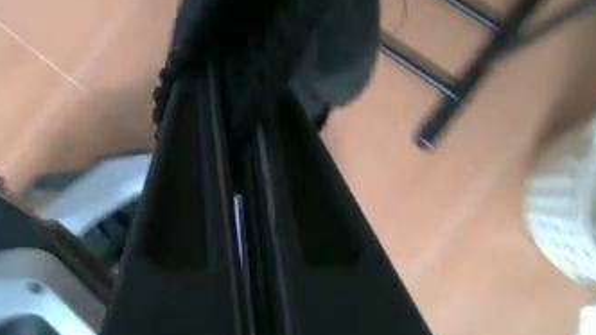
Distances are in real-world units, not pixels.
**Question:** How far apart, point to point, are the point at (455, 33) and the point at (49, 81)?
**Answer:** About 90.2 centimeters.

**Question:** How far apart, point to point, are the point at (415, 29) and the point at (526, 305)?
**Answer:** About 60.0 centimeters.

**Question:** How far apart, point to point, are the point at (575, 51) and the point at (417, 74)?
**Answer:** About 31.8 centimeters.

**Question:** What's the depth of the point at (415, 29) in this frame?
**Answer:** The depth is 130.6 centimeters.

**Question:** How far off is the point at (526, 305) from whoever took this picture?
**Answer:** I'd say 130.4 centimeters.

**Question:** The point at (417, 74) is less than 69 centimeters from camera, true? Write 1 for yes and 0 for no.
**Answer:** 0

